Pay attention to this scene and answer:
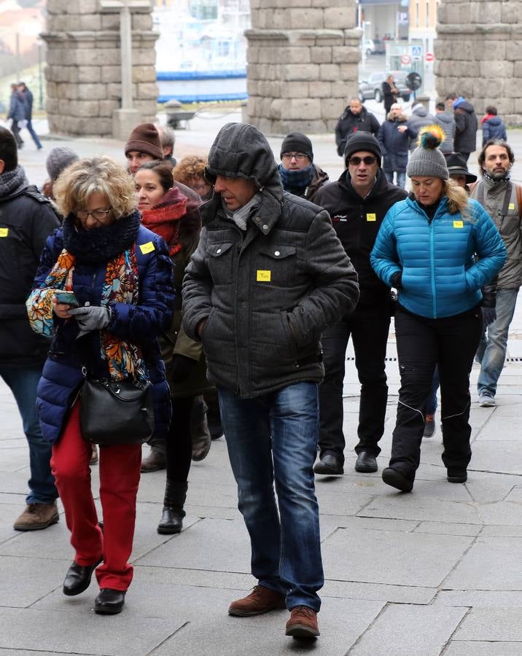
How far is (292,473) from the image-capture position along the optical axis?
4.34 meters

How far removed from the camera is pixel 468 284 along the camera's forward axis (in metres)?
6.34

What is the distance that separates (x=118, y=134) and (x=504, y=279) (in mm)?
24321

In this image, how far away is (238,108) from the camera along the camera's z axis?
145 ft

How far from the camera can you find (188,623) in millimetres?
4516

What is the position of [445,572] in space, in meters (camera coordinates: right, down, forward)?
(0.78, 1.03, 5.07)

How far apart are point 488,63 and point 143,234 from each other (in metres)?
30.7

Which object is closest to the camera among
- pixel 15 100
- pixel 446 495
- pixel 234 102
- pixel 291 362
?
pixel 291 362

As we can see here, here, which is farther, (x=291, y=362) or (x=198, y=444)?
(x=198, y=444)

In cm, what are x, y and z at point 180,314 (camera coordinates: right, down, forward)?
(-40, -7, 591)

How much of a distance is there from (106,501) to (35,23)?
167 feet

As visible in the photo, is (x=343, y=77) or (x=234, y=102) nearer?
(x=343, y=77)

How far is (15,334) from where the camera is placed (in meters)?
5.55

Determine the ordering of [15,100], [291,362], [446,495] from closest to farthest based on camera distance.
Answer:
1. [291,362]
2. [446,495]
3. [15,100]

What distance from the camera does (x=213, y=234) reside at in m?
4.54

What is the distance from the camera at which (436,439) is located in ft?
25.0

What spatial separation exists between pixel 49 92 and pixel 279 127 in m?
6.73

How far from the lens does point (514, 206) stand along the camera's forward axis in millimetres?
8094

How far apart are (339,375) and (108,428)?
2439 millimetres

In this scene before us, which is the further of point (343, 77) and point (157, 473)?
point (343, 77)

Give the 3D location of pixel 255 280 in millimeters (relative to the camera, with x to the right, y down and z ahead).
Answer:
(-20, -175, 4391)

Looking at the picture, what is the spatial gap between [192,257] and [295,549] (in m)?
1.20

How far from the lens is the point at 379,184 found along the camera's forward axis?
22.2 ft
